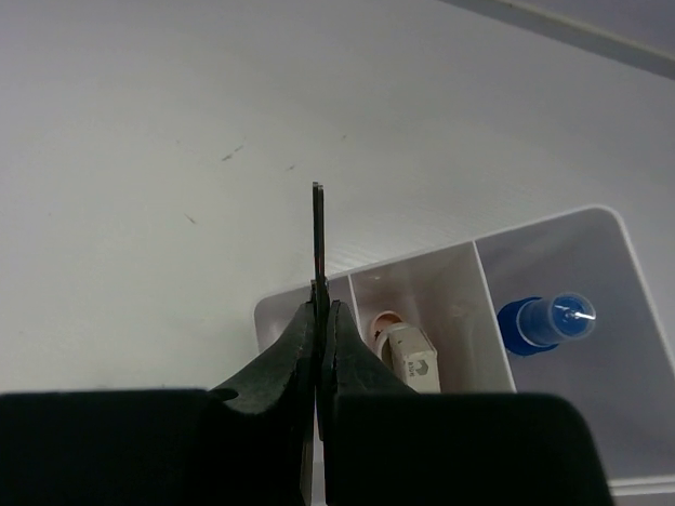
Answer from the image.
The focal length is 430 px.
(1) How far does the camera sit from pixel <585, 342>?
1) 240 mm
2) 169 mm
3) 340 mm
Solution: 2
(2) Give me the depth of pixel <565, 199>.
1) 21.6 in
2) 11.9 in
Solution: 2
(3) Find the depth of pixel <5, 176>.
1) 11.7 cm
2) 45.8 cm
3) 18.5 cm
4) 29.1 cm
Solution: 4
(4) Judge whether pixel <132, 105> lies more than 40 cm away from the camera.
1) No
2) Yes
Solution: 1
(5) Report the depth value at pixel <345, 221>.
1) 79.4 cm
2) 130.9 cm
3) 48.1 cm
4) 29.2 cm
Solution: 4
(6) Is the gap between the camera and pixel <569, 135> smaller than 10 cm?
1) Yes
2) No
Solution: 2
